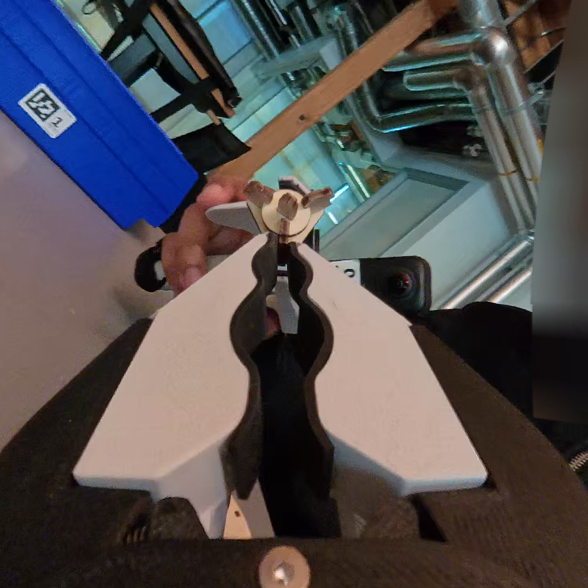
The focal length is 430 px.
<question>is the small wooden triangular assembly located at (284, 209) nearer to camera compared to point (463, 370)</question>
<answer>no</answer>
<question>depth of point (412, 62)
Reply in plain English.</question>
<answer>The picture puts point (412, 62) at a depth of 298.2 cm.</answer>
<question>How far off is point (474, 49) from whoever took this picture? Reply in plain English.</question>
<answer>Relative to the camera, point (474, 49) sits at a depth of 243.5 cm.</answer>
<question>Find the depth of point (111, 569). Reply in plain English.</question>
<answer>Point (111, 569) appears at a camera distance of 5.1 cm.</answer>
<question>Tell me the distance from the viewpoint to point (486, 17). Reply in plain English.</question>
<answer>Relative to the camera, point (486, 17) sits at a depth of 251.8 cm.</answer>
